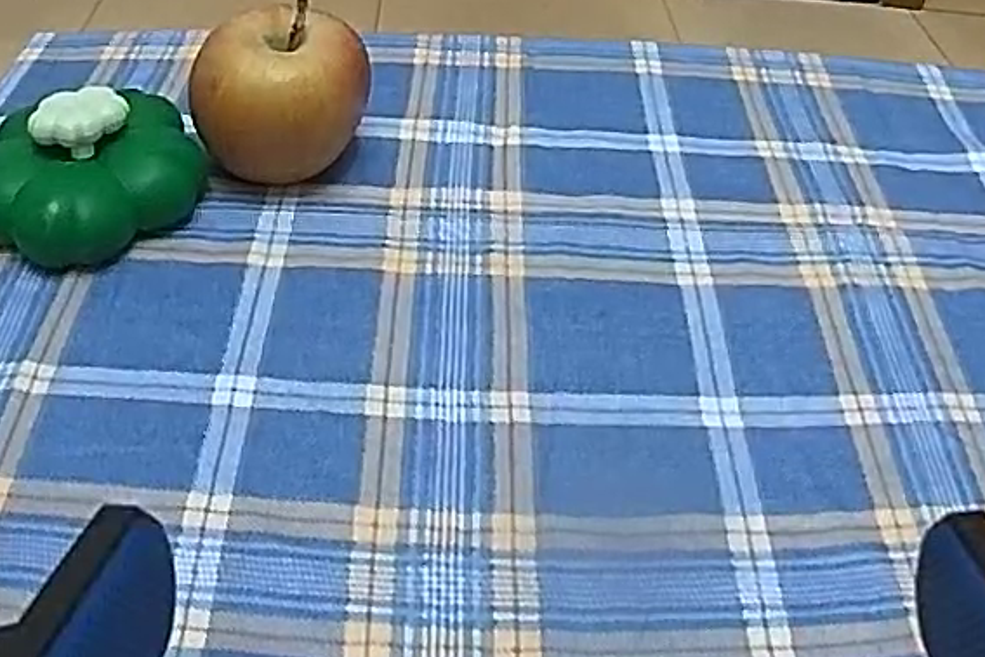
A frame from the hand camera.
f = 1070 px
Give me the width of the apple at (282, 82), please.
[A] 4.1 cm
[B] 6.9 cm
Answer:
B
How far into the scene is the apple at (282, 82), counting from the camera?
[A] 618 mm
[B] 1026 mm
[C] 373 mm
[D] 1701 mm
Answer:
C
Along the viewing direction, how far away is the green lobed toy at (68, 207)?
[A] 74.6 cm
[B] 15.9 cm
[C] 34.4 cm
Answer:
C
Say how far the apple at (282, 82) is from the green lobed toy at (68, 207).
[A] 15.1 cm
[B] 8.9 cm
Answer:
B
